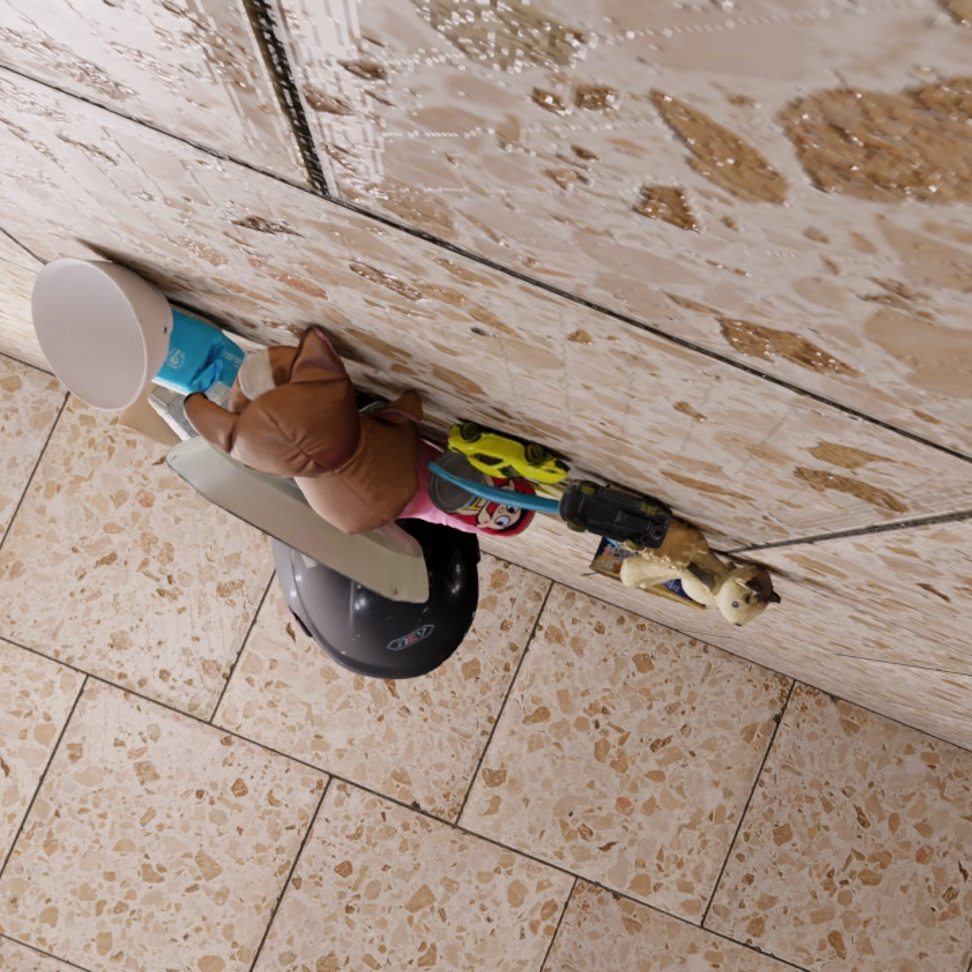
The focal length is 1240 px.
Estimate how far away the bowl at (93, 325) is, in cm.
93.5
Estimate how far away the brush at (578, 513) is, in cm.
108.7
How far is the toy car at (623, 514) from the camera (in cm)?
100.7
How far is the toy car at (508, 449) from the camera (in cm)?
98.8
